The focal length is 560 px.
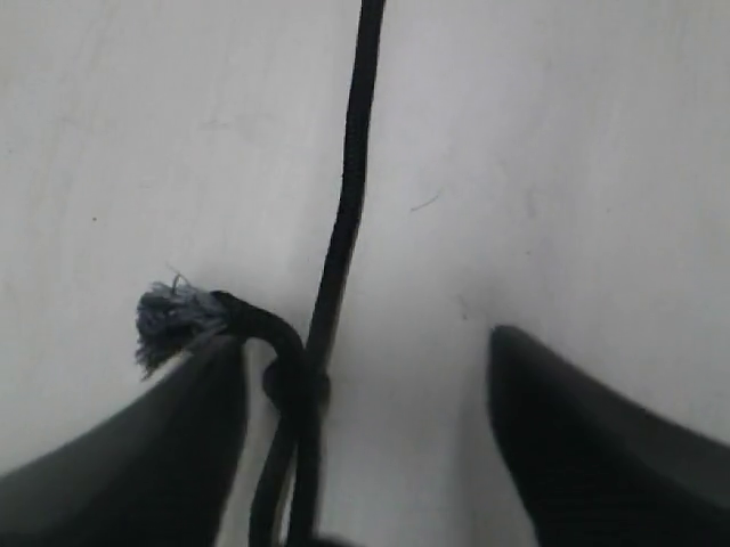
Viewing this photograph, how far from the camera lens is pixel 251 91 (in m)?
0.197

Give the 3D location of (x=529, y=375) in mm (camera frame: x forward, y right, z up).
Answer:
(96, 29, -22)

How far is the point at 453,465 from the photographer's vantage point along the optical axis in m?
0.175

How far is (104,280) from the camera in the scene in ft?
0.630

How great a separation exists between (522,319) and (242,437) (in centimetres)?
9.9

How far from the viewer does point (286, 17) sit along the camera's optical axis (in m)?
0.200

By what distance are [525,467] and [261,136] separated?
5.41 inches

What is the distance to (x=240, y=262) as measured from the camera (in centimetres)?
18.9

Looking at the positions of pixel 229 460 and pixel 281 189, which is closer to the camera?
pixel 229 460

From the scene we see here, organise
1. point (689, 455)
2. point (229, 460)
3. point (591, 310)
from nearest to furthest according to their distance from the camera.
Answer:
point (689, 455) < point (229, 460) < point (591, 310)

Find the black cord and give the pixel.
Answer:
(348,171)

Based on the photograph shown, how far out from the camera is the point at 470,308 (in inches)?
7.14

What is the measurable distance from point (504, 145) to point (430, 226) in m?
0.037

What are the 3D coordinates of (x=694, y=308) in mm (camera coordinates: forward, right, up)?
(176, 103, -19)

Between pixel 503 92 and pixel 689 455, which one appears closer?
pixel 689 455

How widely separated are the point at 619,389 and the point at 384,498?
0.080m

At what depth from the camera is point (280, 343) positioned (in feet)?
0.593

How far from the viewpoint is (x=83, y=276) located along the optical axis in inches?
7.58
